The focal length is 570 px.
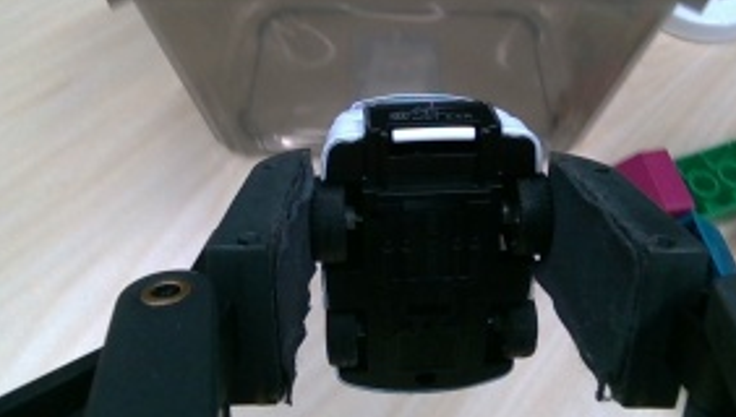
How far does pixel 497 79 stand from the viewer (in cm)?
22.9

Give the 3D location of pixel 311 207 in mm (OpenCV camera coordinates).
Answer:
(-9, 0, 96)

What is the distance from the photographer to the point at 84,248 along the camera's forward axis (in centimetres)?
27.5

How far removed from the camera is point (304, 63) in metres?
0.220

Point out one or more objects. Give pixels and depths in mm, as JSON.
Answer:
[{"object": "bin", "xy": [405, 1], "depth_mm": 179}, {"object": "little toy car", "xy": [426, 235], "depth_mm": 100}]

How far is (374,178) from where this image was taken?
99 mm

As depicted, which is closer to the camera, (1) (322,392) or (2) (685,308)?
(2) (685,308)

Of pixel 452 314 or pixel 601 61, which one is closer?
pixel 452 314

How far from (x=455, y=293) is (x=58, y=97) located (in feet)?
0.999

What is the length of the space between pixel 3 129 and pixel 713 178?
368 mm

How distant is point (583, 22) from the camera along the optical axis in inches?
7.78

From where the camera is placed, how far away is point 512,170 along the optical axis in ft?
0.331

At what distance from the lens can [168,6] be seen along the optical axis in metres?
0.188

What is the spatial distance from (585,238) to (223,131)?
0.214 meters

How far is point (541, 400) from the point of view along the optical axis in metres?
0.234

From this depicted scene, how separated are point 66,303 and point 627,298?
25.6cm

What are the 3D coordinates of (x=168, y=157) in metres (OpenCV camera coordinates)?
(-0.105, -0.027, 0.301)

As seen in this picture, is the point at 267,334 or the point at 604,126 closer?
the point at 267,334
